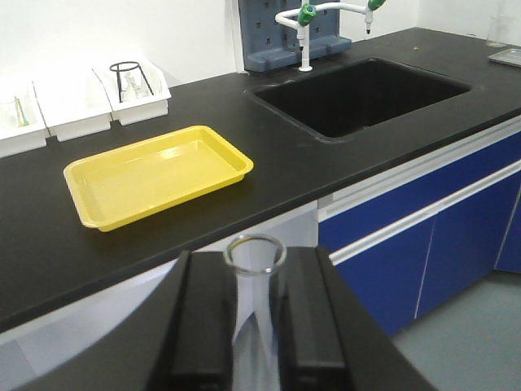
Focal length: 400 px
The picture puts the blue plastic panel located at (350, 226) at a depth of 91.0 cm.
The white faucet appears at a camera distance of 107.3 cm.
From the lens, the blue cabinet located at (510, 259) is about 141.6 cm away.
